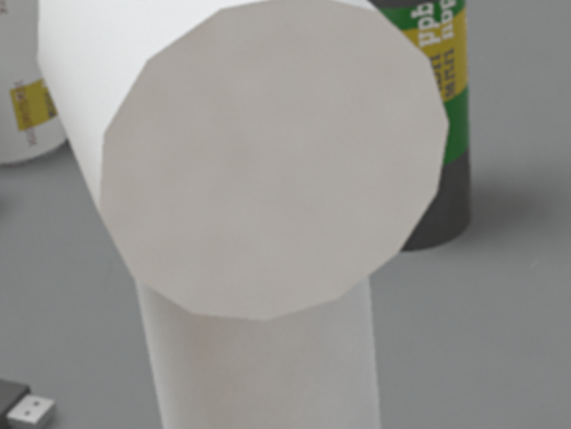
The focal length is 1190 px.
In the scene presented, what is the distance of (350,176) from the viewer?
232 millimetres

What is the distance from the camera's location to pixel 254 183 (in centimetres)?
22.6

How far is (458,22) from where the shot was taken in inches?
18.95

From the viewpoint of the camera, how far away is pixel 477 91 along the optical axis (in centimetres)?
65.5

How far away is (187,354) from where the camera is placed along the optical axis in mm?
266
